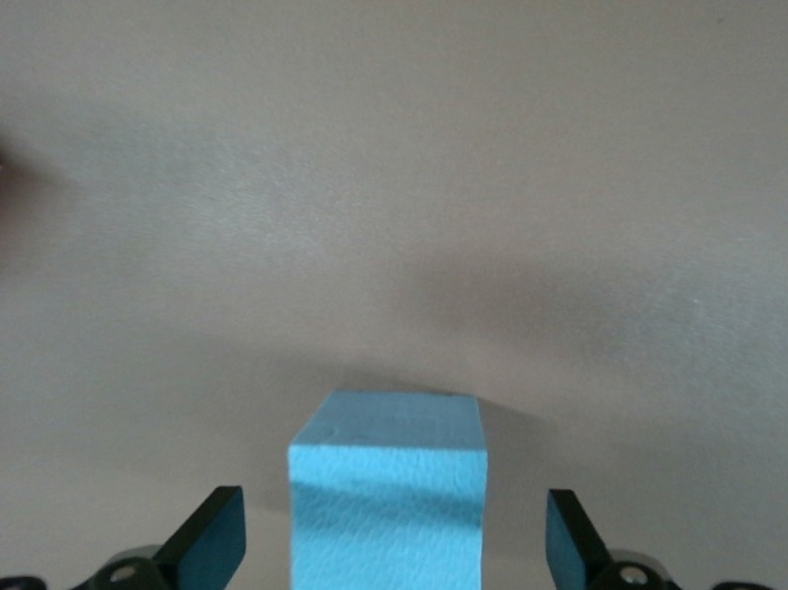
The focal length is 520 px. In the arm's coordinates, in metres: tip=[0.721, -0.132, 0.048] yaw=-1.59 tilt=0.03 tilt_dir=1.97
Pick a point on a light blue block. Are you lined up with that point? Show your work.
Light blue block: at (388, 532)
Going straight down, the gripper lands at: (394, 518)
Offset right in the picture ≈ -0.001 m
Offset up in the picture ≈ 0.001 m
Picture right, in the arm's axes = (cos(yaw), sin(yaw)) = (cos(-1.59), sin(-1.59)) = (-0.019, -1.000)
Picture up, in the arm's axes = (-sin(yaw), cos(yaw)) = (1.000, -0.019)
Move = offset right × picture right + offset up × picture up = -0.001 × (-0.019, -1.000) + 0.001 × (1.000, -0.019) = (0.001, 0.001) m
Goal = tip + move = (0.721, -0.132) + (0.001, 0.001) = (0.722, -0.131) m
Distance to move = √(0.001² + 0.001²) = 0.001 m
Lined up (within 0.02 m)? 0.001 < 0.02, so yes
